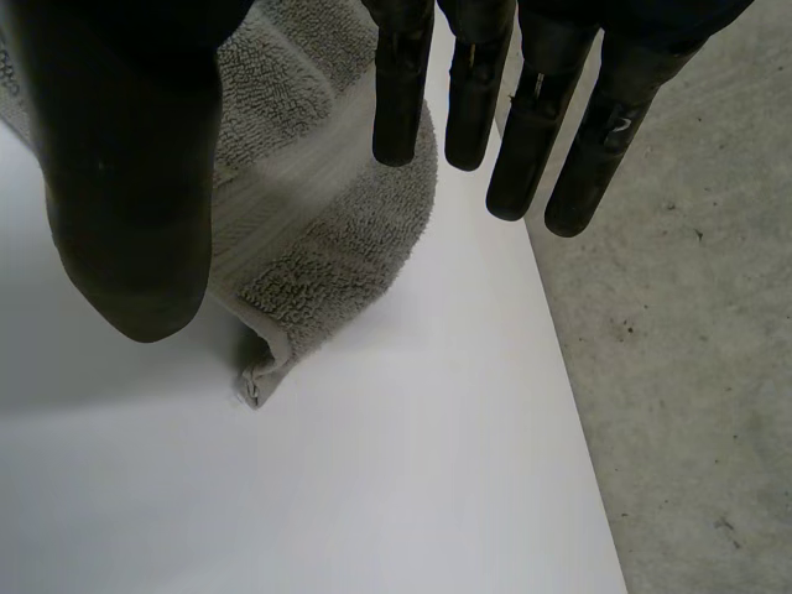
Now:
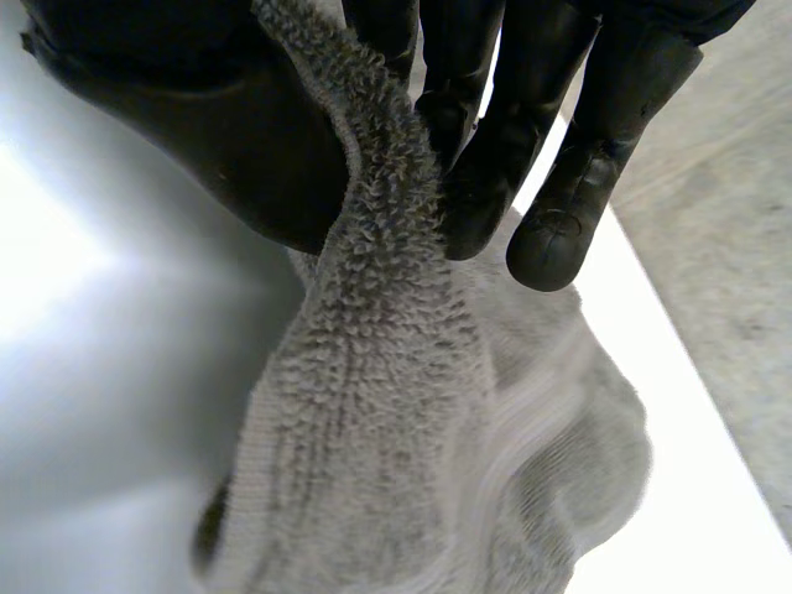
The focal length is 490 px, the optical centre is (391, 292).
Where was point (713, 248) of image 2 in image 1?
[605, 240]
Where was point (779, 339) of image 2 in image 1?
[648, 345]
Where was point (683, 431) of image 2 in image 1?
[537, 428]
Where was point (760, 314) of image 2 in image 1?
[636, 317]
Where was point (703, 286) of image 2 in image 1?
[588, 279]
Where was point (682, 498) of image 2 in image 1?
[519, 500]
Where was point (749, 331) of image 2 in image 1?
[623, 333]
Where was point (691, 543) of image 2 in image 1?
[517, 550]
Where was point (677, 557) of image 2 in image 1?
[498, 565]
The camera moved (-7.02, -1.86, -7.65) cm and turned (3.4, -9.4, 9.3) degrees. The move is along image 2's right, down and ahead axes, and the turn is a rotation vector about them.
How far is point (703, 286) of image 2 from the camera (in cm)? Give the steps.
In image 1: (588, 279)
Lens distortion: small
With the camera's turn undone = (588, 279) rotated by (-3.4, 9.4, -9.3) degrees = (685, 267)
Disparity in y = 267 - 286 = -19 px
Pixels from centre = 267 - 292 = -25 px
Depth = (focal length * move down - pixels from centre * move ahead) / disparity = (490 * (-1.86) - (-25) * (-7.65)) / (-19) = (-911.4 - 191.25) / (-19) = -1102.65 / (-19) = 58.0 cm
